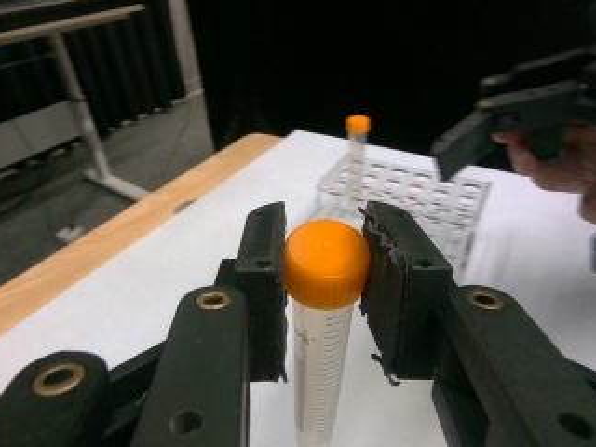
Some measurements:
Q1. Checking: how far is the spot at 237,110 from my camera right now? Measure in m.
A1. ~1.602 meters

Q2. whats closer to the camera the spot at 123,185 or the spot at 261,187
A2. the spot at 261,187

Q3. Please identify which of the spot at 97,121 and the spot at 507,105 is nearest the camera.
A3. the spot at 507,105

Q4. How far is the spot at 105,239 from me, looking through this camera? Measure in m.
A4. ~0.504 meters

